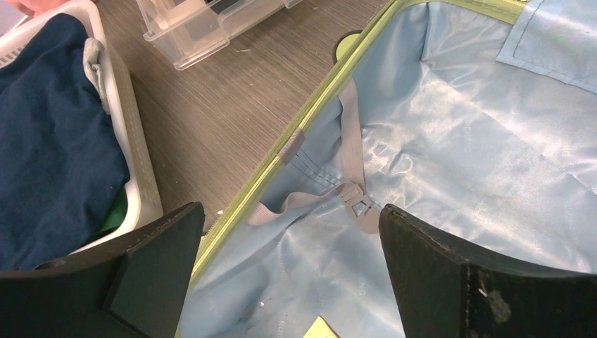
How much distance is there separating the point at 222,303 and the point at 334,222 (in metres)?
0.145

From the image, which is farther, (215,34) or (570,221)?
(215,34)

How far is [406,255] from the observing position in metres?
0.114

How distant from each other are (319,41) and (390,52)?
0.464 ft

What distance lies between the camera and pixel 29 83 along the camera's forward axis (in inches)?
13.43

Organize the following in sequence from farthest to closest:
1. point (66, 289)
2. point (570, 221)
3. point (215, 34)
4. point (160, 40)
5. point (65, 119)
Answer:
point (215, 34)
point (160, 40)
point (65, 119)
point (570, 221)
point (66, 289)

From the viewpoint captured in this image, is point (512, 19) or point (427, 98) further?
point (427, 98)

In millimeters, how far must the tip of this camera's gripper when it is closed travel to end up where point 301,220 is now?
196

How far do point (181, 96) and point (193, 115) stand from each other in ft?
0.137

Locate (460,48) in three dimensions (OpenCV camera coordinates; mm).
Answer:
(171, -129, 312)

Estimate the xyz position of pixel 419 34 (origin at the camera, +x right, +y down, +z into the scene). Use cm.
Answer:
(13.3, -14.7, 32.0)

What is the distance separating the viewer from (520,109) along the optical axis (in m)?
0.320

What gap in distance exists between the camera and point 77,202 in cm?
30.5

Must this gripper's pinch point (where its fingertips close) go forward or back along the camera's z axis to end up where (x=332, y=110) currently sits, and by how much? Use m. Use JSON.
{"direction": "forward", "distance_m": 0.141}

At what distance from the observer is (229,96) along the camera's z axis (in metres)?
0.436

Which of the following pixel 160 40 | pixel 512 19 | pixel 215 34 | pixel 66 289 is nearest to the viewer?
pixel 66 289

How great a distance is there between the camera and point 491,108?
0.337 m

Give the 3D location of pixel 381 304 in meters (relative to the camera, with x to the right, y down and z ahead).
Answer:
(0.087, 0.133, 0.306)

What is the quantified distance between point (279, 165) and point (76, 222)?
0.703 feet

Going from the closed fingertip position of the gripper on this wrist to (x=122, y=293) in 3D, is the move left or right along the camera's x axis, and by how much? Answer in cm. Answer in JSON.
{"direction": "left", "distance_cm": 4.3}

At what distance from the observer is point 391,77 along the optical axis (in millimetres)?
338

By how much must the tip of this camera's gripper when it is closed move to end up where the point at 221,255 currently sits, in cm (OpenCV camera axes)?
(-6.3, 5.6, 12.2)

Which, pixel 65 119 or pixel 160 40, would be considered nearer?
pixel 65 119

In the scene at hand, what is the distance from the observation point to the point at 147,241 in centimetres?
9.5

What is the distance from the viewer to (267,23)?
1.486 feet

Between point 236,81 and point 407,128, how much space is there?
9.67 inches

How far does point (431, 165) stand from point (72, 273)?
13.07 inches
